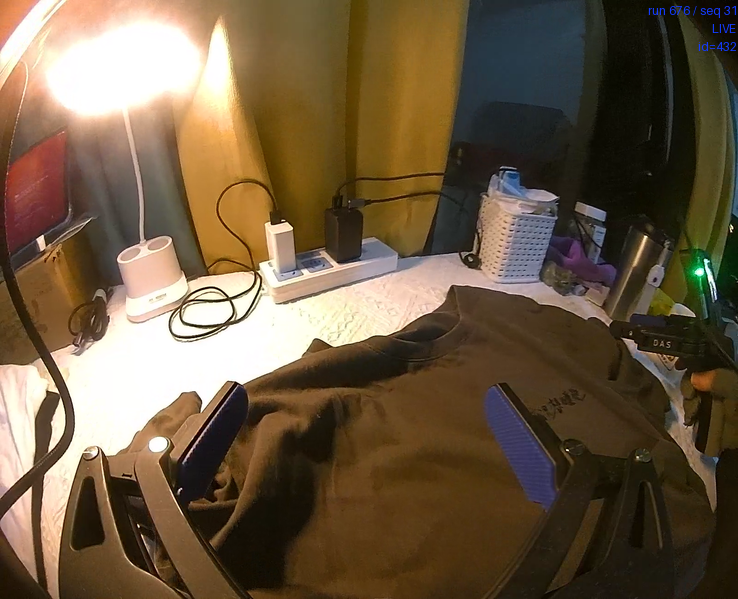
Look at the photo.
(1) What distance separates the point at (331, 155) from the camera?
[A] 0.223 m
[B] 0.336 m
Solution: [B]
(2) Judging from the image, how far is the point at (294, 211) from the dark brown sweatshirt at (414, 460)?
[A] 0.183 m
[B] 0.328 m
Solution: [B]
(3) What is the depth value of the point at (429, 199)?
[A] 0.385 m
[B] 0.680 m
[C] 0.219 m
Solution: [A]
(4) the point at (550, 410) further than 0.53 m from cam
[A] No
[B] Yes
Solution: [A]
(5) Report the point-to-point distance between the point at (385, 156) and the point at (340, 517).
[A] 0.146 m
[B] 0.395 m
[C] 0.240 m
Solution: [B]
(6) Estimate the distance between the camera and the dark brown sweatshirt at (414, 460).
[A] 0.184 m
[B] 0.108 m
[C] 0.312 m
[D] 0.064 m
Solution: [A]
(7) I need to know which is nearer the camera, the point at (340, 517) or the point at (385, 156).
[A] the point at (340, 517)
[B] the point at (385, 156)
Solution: [A]
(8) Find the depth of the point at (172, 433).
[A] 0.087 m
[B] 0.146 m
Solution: [B]
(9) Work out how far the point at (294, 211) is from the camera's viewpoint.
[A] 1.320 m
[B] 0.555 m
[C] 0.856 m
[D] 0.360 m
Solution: [D]
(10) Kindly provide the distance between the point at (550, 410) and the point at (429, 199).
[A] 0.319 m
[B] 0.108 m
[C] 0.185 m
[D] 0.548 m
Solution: [A]
